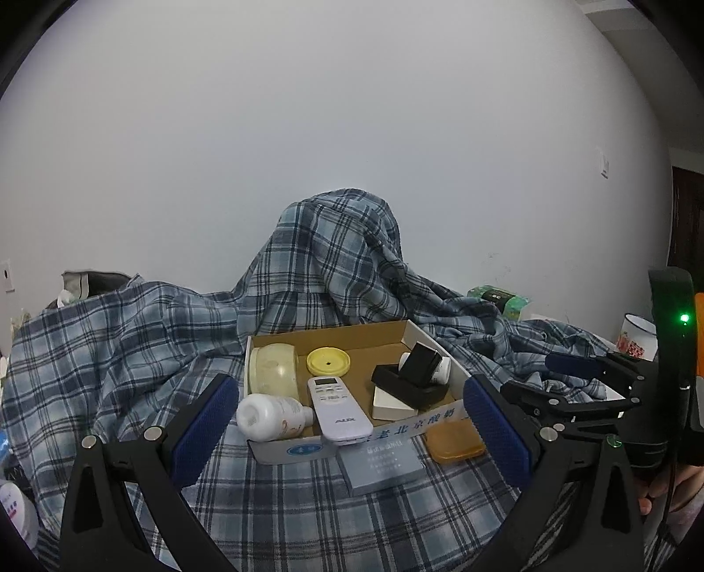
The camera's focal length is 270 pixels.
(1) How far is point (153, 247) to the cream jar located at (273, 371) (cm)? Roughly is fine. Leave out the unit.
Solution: 38
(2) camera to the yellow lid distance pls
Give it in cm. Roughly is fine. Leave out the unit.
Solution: 36
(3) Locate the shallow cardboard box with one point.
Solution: (282, 450)
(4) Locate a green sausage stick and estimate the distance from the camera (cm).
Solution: No green sausage stick visible
